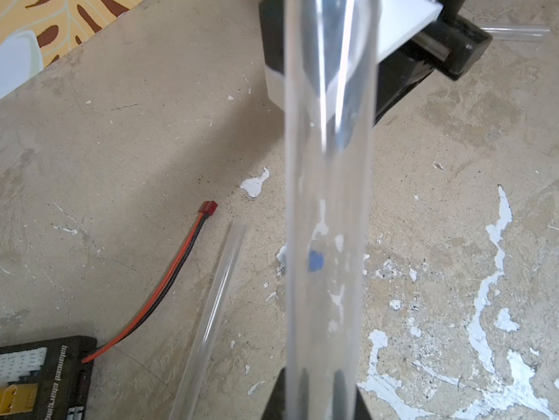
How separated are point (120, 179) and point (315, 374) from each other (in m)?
0.282

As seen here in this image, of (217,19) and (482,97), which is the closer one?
(482,97)

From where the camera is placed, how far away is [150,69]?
0.375 meters

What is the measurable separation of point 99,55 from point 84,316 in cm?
30.6

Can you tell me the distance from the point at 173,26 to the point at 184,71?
0.088 m

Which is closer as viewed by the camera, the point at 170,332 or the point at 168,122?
the point at 170,332

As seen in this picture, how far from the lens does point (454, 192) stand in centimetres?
24.0

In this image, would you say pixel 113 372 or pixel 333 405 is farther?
pixel 113 372

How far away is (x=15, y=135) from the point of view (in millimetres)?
359

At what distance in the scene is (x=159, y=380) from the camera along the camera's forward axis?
0.219m

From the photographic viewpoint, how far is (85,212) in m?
0.296

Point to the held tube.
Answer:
(327, 189)

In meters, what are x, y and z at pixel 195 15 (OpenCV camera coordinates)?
(-0.106, -0.238, 0.411)

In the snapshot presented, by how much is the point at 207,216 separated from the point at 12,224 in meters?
0.188

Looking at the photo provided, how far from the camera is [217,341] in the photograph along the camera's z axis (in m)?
0.223

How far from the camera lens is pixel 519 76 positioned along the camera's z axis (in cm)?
28.1

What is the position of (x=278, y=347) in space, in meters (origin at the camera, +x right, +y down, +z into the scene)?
(0.001, 0.094, 0.214)

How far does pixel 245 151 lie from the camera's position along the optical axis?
0.974 feet
